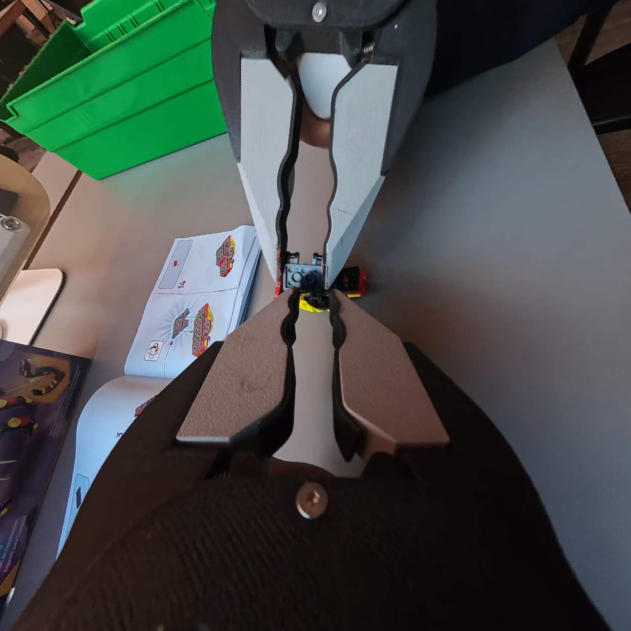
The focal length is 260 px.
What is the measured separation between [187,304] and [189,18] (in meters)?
0.234

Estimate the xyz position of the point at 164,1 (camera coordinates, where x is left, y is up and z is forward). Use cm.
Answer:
(19.3, 40.3, 33.9)

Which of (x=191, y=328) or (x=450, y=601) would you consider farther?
(x=191, y=328)

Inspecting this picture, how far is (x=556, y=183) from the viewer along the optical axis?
0.526ft

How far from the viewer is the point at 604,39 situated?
3.181 ft

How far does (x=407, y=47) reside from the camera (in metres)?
0.107

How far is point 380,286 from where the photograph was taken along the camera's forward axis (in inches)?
6.80

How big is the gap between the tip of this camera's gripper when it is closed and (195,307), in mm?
117

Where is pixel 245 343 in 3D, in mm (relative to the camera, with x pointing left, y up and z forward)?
(25, -10, 94)

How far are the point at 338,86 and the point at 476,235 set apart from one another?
11.4 centimetres

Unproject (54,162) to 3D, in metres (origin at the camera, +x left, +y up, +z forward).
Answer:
(0.463, 0.270, 0.469)

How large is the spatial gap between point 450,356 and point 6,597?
32.0cm

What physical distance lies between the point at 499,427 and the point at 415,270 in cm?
9.5

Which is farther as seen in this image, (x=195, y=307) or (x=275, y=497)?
(x=195, y=307)

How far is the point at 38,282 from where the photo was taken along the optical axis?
12.40 inches

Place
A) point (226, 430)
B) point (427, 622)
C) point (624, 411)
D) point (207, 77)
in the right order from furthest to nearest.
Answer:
point (207, 77), point (624, 411), point (226, 430), point (427, 622)

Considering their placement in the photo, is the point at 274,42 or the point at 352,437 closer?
the point at 352,437

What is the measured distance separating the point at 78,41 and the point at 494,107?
0.551m

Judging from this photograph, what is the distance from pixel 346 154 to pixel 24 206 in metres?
0.322

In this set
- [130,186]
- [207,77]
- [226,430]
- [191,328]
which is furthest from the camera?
[130,186]

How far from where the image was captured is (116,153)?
0.336 metres

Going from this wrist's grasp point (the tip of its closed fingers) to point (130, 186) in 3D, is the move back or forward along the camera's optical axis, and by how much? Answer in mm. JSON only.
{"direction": "forward", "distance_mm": 188}

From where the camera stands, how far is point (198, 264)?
9.37 inches

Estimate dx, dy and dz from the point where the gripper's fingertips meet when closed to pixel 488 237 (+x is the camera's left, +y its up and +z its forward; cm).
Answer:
(-10.6, 3.3, 0.9)

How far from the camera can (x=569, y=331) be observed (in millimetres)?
130

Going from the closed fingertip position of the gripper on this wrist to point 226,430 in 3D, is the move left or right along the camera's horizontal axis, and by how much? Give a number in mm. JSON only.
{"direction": "left", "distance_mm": 22}

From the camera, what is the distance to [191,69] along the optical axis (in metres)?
0.250
